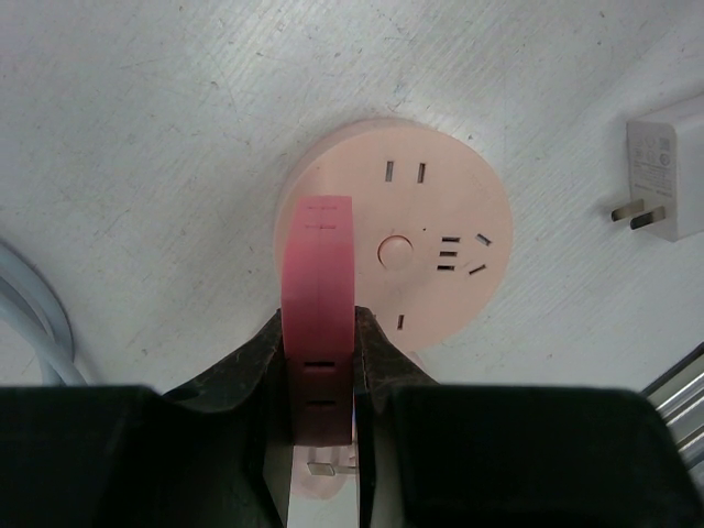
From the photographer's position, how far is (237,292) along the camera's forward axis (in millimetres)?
209

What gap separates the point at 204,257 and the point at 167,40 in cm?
9.0

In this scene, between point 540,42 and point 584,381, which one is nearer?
point 540,42

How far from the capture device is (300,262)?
9.7 centimetres

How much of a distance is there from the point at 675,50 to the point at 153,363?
28.2 cm

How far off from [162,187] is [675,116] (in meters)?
0.22

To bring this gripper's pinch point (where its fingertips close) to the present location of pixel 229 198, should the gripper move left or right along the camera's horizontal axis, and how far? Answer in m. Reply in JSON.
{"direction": "left", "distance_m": 0.045}

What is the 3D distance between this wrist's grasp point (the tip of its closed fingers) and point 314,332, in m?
0.05

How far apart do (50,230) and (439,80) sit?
180mm

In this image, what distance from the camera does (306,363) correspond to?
0.10m

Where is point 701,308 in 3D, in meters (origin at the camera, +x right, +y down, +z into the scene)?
(0.204, 0.023, 0.244)

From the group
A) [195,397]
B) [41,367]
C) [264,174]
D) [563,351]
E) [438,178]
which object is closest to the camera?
[195,397]

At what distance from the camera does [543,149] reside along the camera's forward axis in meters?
0.20

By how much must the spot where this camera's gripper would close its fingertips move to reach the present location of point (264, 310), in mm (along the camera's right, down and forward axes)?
(-34, 4, 65)

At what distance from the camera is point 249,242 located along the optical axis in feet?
0.66

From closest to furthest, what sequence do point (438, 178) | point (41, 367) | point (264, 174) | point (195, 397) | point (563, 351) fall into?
point (195, 397) < point (438, 178) < point (264, 174) < point (41, 367) < point (563, 351)

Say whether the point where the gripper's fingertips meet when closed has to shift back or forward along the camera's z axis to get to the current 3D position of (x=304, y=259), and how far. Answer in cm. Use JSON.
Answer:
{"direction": "back", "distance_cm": 5.2}

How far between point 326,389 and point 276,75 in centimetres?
13.0

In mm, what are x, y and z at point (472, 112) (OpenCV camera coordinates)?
(56, -68, 187)

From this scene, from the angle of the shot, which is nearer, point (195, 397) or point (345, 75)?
point (195, 397)

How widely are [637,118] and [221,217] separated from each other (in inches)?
7.56

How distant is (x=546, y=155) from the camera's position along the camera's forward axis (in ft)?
0.65

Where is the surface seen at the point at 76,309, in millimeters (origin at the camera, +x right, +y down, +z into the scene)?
(-127, 20, 203)

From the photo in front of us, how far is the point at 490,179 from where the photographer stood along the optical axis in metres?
0.17

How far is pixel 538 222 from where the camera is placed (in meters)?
0.21

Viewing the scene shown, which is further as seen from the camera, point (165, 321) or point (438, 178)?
point (165, 321)

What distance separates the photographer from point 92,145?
17.6 centimetres
